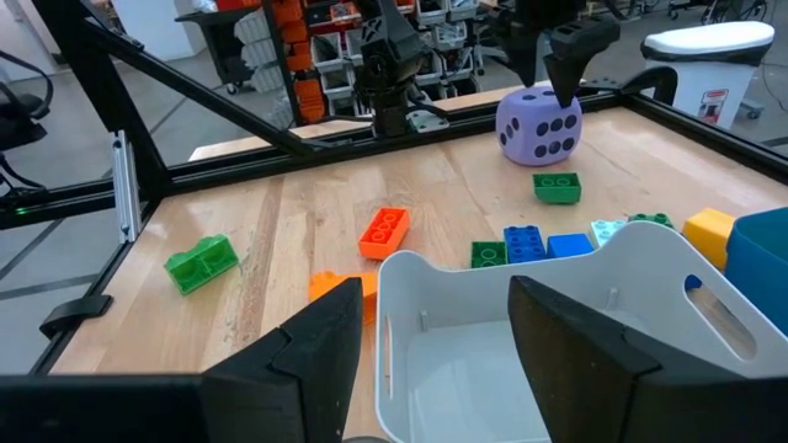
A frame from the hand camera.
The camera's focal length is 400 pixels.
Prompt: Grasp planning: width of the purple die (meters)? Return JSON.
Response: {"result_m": 0.098}

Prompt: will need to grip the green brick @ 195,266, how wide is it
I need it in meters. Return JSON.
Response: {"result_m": 0.036}

